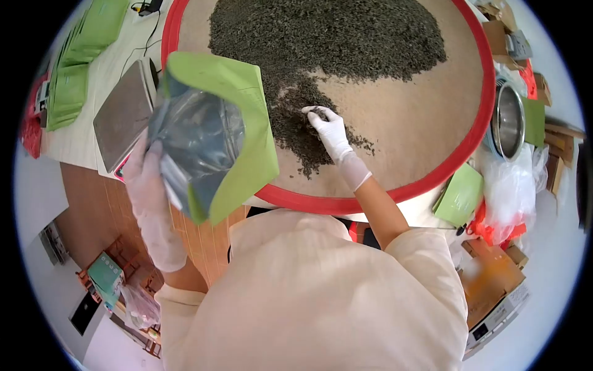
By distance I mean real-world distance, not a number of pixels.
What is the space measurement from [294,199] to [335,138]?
0.593 ft

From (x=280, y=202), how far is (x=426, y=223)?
537mm

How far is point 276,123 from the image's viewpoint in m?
0.47

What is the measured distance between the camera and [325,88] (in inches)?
17.56

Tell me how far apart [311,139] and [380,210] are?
0.25 m

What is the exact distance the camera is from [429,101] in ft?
1.34

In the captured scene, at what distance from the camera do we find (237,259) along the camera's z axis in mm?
278

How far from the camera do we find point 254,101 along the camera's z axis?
0.25m

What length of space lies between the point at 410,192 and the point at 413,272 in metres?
0.29

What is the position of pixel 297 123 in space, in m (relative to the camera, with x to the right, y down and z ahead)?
(-0.014, -0.159, 0.461)

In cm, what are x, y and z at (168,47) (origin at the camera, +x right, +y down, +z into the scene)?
(-29.3, -30.3, 25.0)

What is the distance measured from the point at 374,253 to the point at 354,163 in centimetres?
19.6

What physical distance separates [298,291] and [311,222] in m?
0.24

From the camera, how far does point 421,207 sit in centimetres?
57.6

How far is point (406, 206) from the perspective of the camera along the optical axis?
0.57m

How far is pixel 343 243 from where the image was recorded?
278 millimetres

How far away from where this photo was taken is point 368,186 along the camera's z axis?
359 millimetres

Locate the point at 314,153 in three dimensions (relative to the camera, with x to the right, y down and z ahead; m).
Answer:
(0.031, -0.085, 0.489)
